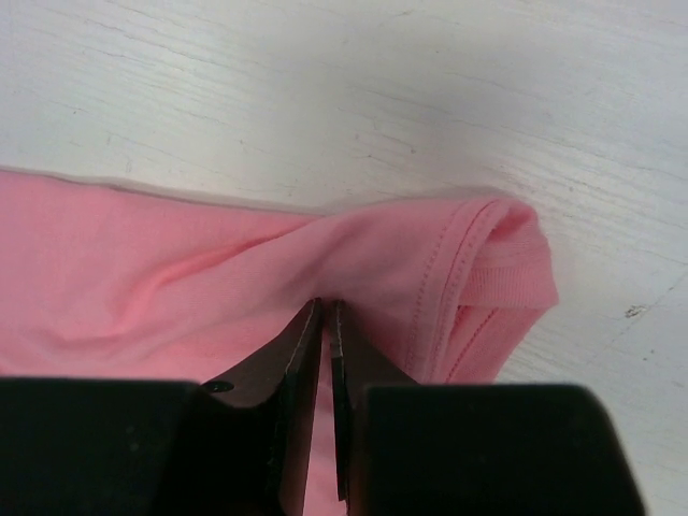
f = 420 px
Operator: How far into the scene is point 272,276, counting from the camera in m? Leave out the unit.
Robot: 0.144
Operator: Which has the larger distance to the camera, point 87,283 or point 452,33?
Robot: point 87,283
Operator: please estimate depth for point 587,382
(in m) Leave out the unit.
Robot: 0.135
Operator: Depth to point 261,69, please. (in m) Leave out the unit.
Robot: 0.134
